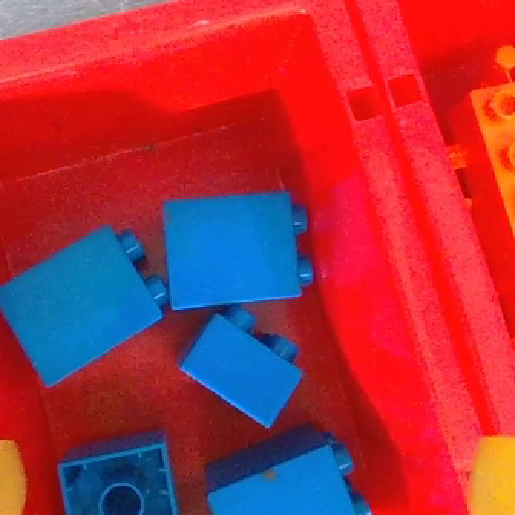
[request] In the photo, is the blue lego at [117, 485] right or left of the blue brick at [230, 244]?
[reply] left
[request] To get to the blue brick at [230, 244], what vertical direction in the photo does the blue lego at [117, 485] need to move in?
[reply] up
